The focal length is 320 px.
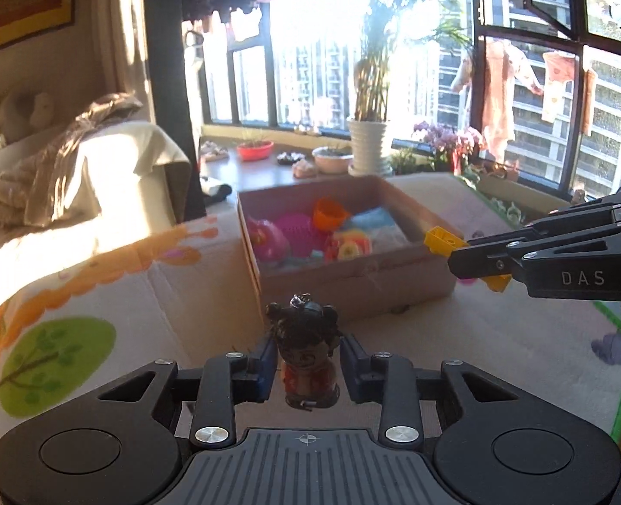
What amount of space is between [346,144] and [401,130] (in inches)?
21.20

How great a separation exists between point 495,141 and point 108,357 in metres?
2.253

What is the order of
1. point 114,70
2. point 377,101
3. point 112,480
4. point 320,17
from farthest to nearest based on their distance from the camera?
point 320,17, point 377,101, point 114,70, point 112,480

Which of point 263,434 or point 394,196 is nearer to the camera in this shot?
point 263,434

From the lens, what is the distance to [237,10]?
1761mm

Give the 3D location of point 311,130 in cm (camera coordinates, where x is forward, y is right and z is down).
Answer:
(270.3, 1.0, -106.9)

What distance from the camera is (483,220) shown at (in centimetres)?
44.2

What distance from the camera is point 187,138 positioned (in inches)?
55.35

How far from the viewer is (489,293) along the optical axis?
31.1 cm

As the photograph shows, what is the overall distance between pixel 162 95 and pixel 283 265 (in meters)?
1.204

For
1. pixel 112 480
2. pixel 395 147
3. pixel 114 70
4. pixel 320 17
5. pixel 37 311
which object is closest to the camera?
pixel 112 480

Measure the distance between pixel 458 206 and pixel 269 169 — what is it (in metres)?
2.233

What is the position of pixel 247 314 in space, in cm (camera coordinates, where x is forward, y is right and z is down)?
(30.3, -6.0, 5.9)

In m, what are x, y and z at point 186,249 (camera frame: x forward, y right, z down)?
(0.408, -0.165, -0.005)

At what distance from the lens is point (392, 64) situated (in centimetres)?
181.0

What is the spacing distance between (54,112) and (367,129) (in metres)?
1.773

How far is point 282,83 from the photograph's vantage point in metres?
2.950

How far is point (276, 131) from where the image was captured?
9.747 ft

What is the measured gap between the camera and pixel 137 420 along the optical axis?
5.9cm

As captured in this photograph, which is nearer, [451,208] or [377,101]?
[451,208]

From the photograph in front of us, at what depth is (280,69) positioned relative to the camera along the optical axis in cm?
288.4

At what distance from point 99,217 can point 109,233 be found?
60mm

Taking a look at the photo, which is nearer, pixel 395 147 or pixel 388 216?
pixel 388 216
